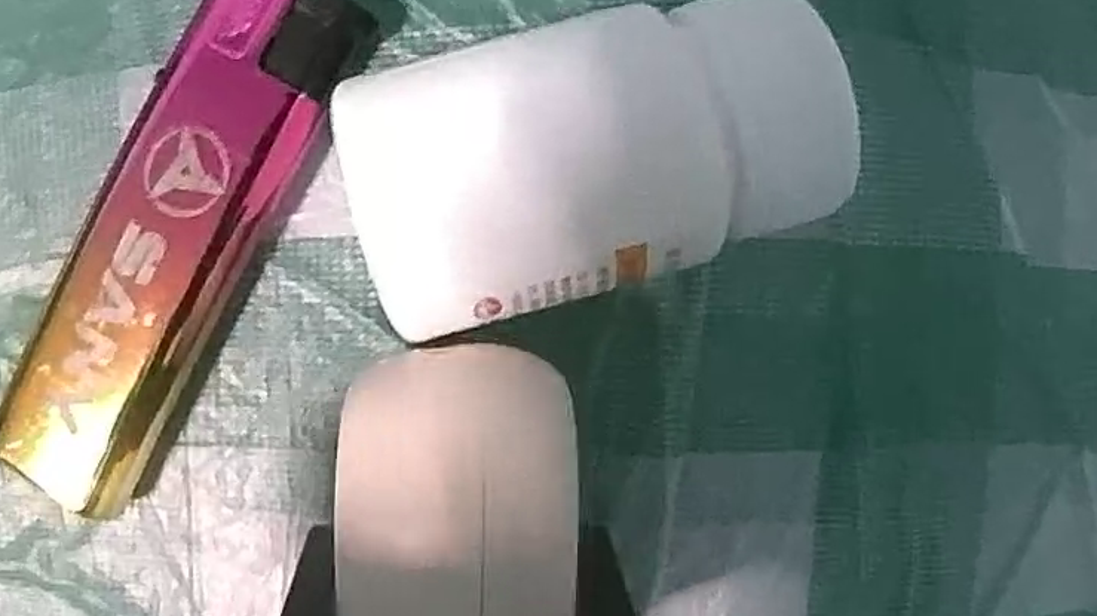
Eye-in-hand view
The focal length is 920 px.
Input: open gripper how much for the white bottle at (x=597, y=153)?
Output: 2.9 centimeters
